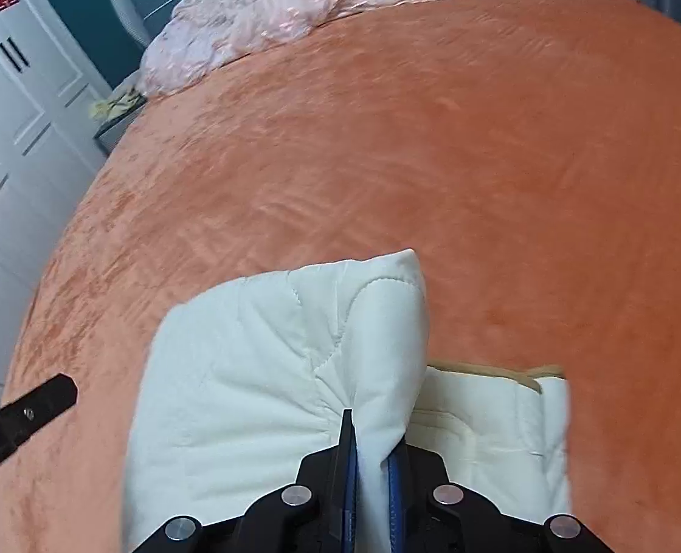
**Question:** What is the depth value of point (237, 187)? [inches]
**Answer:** 19.9 in

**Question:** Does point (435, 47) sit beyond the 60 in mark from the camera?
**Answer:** no

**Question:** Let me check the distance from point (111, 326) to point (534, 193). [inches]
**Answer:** 20.6 in

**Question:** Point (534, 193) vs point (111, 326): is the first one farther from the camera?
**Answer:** no

